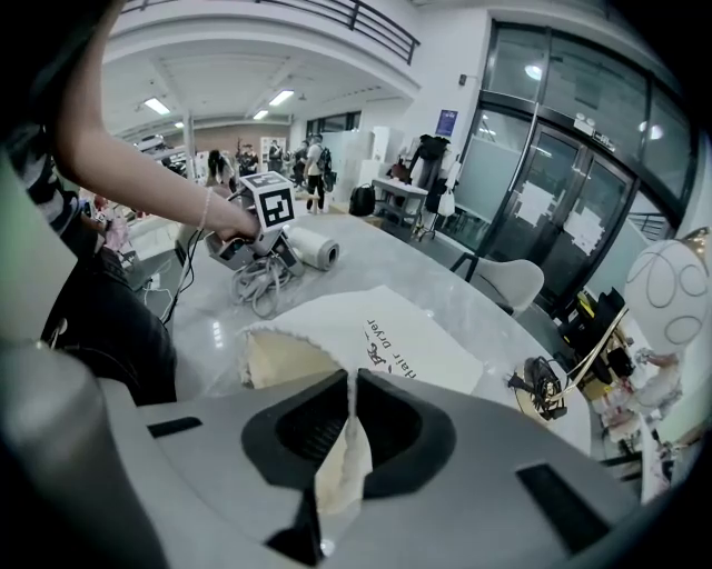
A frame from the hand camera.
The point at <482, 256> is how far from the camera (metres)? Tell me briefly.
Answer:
From where the picture was taken, the point at <482, 256> is about 2.440 metres away.
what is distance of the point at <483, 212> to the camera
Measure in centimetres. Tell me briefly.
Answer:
The point at <483, 212> is at a depth of 220.1 centimetres.
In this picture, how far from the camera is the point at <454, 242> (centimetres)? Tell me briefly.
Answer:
The depth of the point at <454, 242> is 273.5 centimetres.
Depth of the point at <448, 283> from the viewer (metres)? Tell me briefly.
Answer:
Along the camera's viewing axis, the point at <448, 283> is 0.439 metres out.
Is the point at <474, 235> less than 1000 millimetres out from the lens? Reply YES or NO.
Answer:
NO
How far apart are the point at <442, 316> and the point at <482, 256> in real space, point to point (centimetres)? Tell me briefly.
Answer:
Between the point at <442, 316> and the point at <482, 256>, the distance is 294.9 centimetres.
